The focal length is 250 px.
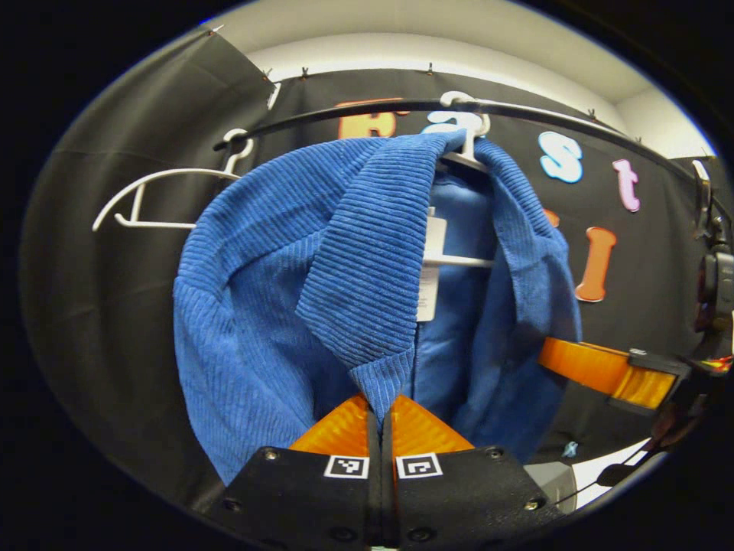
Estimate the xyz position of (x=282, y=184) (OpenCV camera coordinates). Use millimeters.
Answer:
(-49, -58, 125)

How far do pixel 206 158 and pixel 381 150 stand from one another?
2.622 feet

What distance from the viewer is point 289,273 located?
0.422ft

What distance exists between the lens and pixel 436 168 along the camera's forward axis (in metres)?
0.19

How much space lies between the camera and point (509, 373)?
17.4 cm

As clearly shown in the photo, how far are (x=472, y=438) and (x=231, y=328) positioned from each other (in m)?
0.25

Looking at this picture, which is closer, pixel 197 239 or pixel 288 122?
pixel 197 239

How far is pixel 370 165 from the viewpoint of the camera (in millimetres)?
126

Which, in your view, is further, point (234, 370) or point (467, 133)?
point (467, 133)

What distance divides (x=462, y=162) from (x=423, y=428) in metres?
0.22

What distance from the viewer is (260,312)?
0.13 metres

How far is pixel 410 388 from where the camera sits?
21.0 centimetres

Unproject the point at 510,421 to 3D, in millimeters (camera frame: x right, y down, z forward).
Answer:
(133, 157, 162)

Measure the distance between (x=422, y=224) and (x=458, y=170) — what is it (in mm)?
121

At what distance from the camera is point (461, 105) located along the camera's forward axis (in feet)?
0.55

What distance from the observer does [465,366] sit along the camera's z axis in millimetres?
212

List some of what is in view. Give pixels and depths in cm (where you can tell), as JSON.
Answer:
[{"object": "blue corduroy jacket", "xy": [252, 291], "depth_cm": 12.9}, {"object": "black rail", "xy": [355, 109], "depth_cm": 22.3}, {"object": "white hanger", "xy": [463, 157]}]

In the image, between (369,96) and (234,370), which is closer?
(234,370)
